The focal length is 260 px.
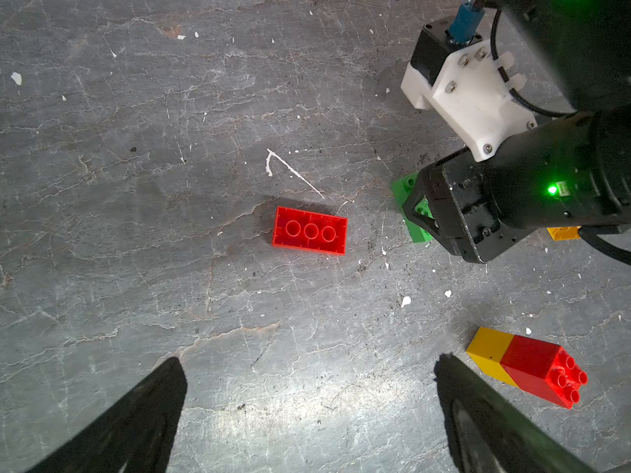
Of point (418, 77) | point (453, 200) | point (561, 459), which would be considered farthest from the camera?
point (418, 77)

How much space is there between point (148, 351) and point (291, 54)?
285 mm

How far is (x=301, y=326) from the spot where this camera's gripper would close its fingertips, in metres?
0.14

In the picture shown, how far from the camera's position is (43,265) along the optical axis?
19.2 centimetres

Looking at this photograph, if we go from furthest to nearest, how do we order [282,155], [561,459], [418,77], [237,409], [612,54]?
[282,155]
[237,409]
[418,77]
[612,54]
[561,459]

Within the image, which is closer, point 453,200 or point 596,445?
point 453,200

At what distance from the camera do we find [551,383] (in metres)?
0.21

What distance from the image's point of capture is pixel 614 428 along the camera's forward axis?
1.064 ft

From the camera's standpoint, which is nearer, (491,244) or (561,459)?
(561,459)

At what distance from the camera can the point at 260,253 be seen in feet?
0.77

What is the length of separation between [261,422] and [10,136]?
0.29 metres

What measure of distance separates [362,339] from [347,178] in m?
0.15

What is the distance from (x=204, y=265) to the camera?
0.22 m

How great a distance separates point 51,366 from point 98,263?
0.233ft

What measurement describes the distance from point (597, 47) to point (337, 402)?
26.1 cm

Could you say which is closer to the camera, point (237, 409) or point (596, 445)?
point (237, 409)

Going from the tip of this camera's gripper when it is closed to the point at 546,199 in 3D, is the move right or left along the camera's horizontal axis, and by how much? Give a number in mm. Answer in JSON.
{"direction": "right", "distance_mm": 120}

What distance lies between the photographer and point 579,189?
124 mm

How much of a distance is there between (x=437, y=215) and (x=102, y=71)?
0.956 feet

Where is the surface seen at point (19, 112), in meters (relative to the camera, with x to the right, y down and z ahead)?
(-0.229, -0.090, 0.198)

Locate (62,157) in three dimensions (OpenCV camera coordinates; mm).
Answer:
(-199, -58, 202)

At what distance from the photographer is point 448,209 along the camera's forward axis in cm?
17.2

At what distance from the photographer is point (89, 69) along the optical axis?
0.21 meters

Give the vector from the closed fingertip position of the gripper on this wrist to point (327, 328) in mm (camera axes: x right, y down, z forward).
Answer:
(12, 31, 147)

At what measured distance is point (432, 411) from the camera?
0.864 ft

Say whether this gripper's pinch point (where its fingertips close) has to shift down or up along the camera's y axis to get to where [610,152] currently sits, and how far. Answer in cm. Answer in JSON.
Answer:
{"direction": "up", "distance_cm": 8.0}

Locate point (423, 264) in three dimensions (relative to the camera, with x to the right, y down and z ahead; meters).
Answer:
(0.113, 0.027, 0.280)
